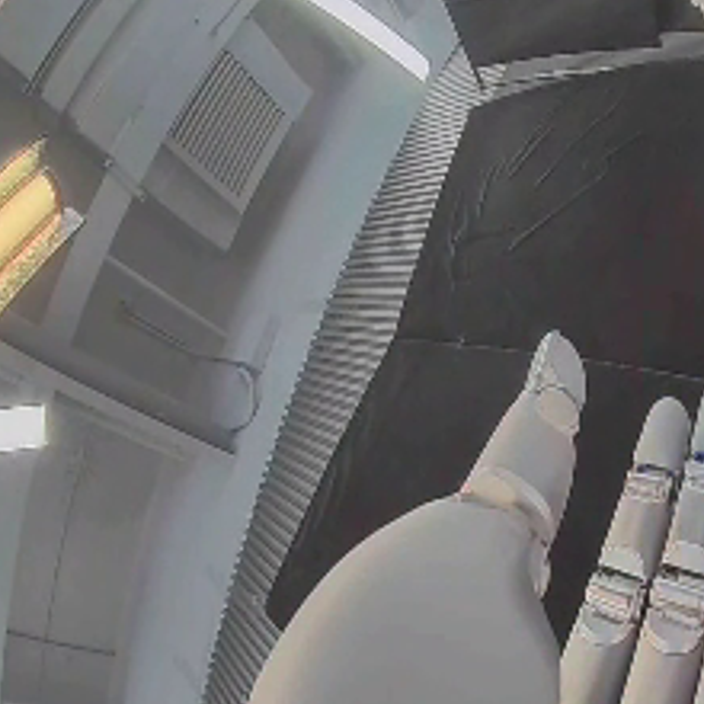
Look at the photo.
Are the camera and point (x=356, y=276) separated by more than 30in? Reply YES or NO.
YES.
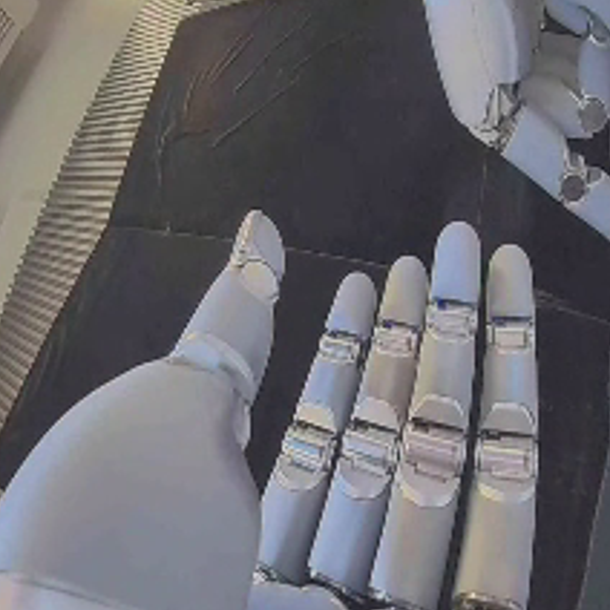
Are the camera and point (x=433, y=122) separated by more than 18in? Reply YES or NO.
YES.
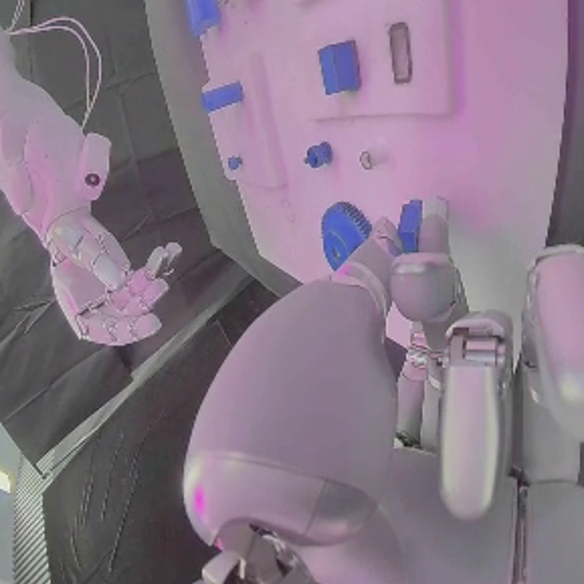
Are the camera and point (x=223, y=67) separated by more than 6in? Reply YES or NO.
YES.
